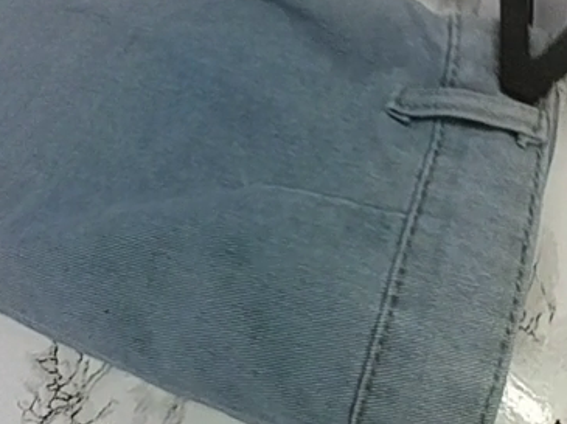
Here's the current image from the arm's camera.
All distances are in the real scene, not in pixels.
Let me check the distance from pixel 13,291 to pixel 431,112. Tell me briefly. approx 18.5 centimetres
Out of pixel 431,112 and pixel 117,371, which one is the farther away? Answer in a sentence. I'd go with pixel 117,371.
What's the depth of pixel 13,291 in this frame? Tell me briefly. Approximately 20.5 centimetres.
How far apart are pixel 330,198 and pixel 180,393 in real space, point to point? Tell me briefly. Around 8.9 centimetres.
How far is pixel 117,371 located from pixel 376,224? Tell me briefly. Roughly 12.7 centimetres in a straight line.
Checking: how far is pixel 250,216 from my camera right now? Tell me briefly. Roughly 18.1 centimetres from the viewpoint.
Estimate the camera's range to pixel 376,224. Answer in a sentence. The camera is 17.0 centimetres from pixel 376,224.
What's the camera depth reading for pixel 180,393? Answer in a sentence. Its depth is about 18.2 centimetres.
